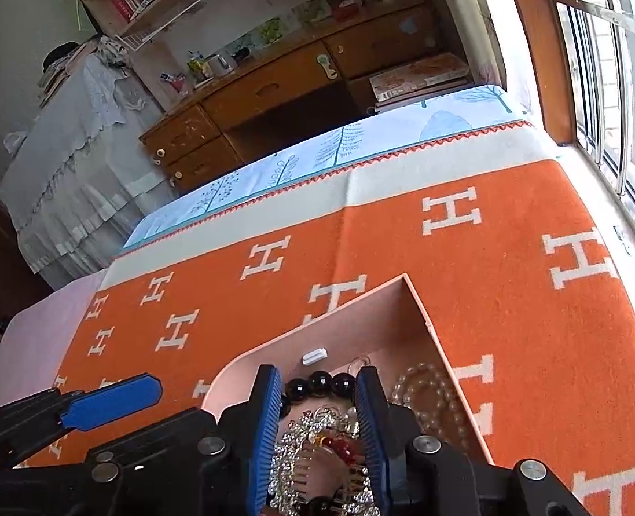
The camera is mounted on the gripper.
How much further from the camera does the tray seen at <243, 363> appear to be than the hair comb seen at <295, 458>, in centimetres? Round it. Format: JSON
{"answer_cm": 3}
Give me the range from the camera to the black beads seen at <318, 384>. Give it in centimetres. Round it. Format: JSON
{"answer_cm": 20}
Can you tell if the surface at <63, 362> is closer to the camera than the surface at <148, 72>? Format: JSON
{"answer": true}
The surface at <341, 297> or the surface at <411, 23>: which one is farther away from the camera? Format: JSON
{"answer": "surface at <411, 23>"}
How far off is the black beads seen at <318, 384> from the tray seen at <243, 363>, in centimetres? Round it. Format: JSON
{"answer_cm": 5}
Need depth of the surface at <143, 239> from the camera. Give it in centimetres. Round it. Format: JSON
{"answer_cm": 56}
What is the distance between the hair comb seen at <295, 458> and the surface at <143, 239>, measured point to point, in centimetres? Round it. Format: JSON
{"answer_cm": 51}
